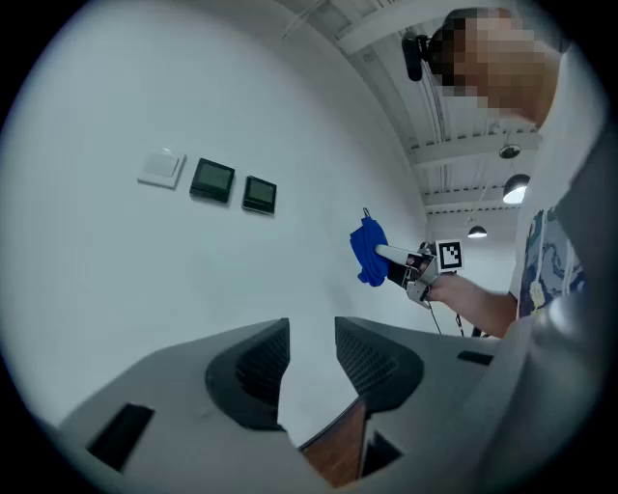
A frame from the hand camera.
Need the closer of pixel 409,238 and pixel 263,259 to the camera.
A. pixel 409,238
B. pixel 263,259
B
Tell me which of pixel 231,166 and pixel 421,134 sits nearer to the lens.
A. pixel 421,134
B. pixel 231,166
B
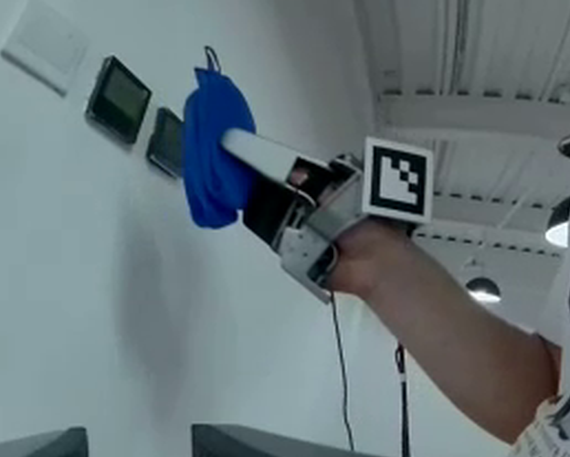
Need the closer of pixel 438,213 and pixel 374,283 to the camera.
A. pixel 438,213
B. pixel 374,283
B
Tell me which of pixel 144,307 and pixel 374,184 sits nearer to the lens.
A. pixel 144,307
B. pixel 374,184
B
